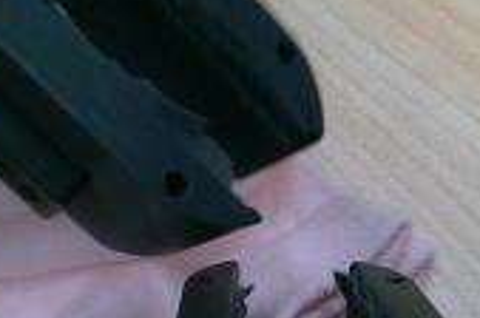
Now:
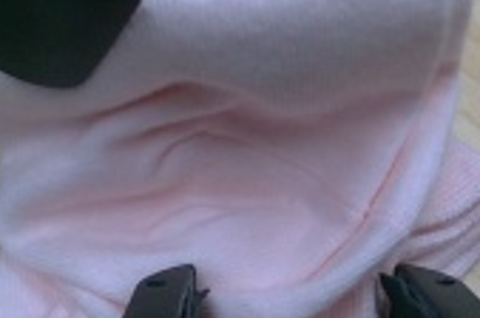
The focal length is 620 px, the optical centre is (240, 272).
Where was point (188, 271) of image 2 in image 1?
moved
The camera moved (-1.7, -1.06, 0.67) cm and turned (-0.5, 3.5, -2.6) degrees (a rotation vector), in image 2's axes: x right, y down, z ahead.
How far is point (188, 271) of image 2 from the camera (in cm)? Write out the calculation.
Match in image 1: it moved, so can't triangulate
Depth ~ 8.8 cm
